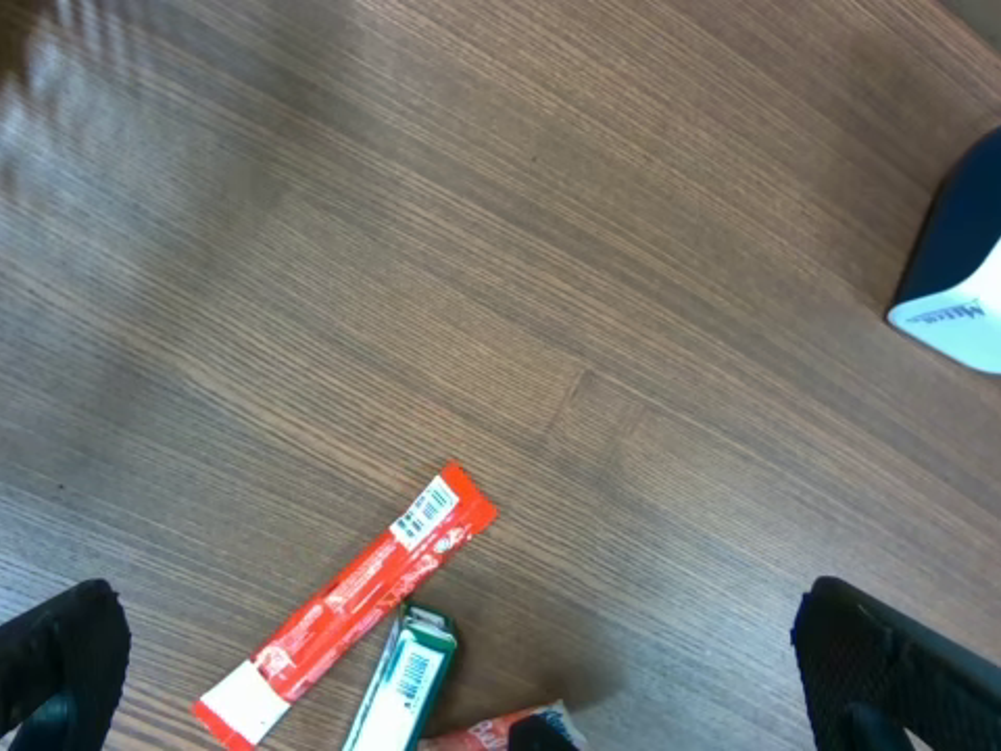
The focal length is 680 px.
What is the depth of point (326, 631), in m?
0.30
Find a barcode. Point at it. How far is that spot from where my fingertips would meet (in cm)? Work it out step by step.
Where the fingertips would meet: at (457, 617), depth: about 9.5 cm
Barcode: at (436, 499), depth: about 31.1 cm
Ahead = object depth - fingertip depth = 31.1 - 9.5 = 21.6 cm
Right of the fingertips: about -1.2 cm
Down from the fingertips: about 2.2 cm
Distance = sqrt(ahead^2 + right^2 + down^2) = sqrt(21.6^2 + (-1.2)^2 + 2.2^2) = 21.7 cm
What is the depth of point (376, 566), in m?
0.31
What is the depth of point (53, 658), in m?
0.08
